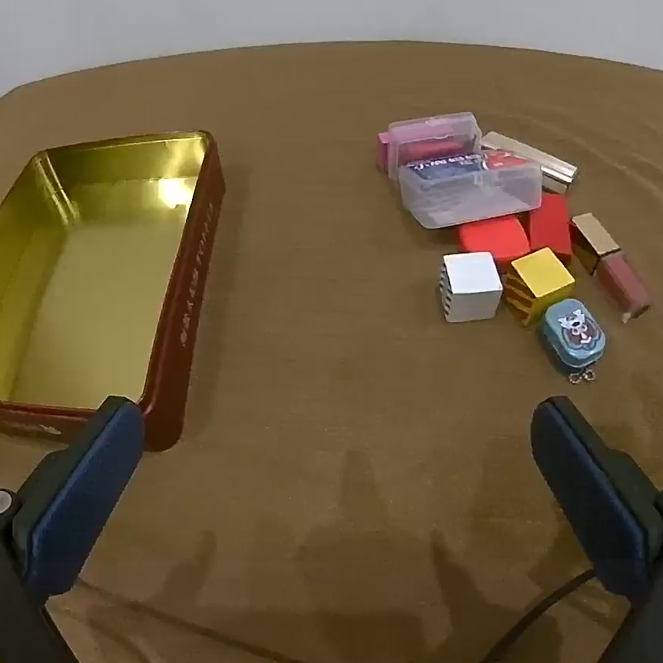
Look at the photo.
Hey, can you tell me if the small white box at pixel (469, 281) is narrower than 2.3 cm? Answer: no
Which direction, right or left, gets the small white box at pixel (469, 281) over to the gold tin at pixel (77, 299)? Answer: left
